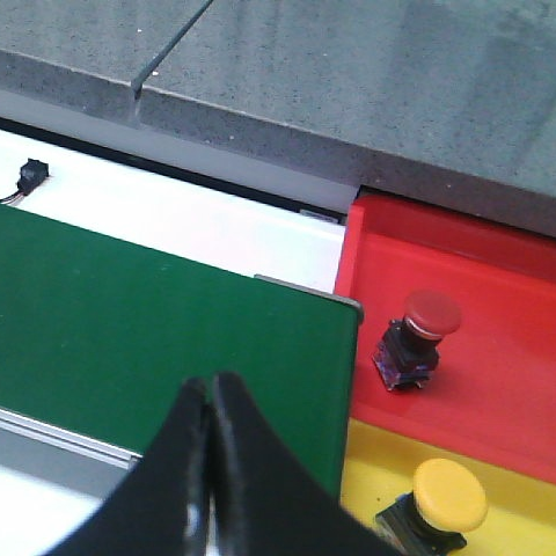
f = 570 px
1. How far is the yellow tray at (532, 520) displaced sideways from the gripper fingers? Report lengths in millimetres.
About 206 mm to the right.
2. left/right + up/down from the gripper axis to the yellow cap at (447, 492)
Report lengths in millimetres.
The gripper should go 121 mm to the right and 144 mm down.
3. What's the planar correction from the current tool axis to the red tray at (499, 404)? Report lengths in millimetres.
Aligning the claw with the red tray at (499, 404) in the end effector's frame takes 215 mm to the right and 179 mm down.
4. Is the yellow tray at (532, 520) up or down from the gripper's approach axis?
Shift down.
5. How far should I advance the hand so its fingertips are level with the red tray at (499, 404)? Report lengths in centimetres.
27.1 cm or so.
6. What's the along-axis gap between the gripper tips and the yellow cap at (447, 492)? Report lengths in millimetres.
Roughly 140 mm.
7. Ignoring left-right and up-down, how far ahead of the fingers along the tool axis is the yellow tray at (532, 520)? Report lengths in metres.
Looks like 0.192 m.
